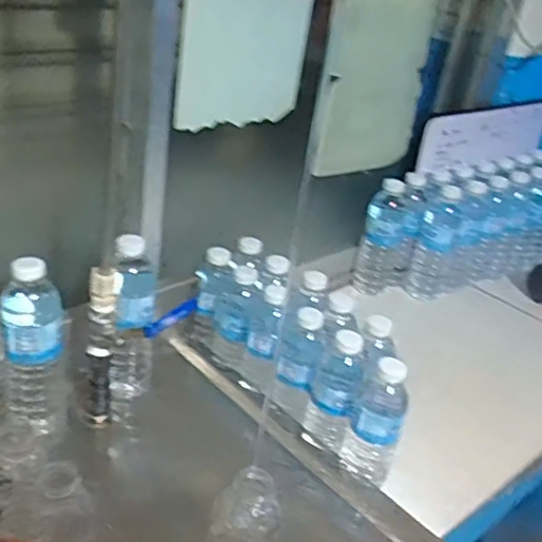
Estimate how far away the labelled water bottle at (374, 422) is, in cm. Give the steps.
Opposite edges: (398, 359), (359, 477)
Real span: about 13.6 cm
Span in the image = sqrt((398 - 359)^2 + (477 - 359)^2) = 124 px
Focal length: about 640 px
Depth = focal length * real span / span in the image = 640 * 13.6 / 124 = 70.2 cm
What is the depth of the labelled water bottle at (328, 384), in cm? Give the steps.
Opposite edges: (355, 331), (314, 446)
Real span: about 14.0 cm
Span in the image = sqrt((355 - 314)^2 + (446 - 331)^2) = 122 px
Depth = focal length * real span / span in the image = 640 * 14.0 / 122 = 73.4 cm
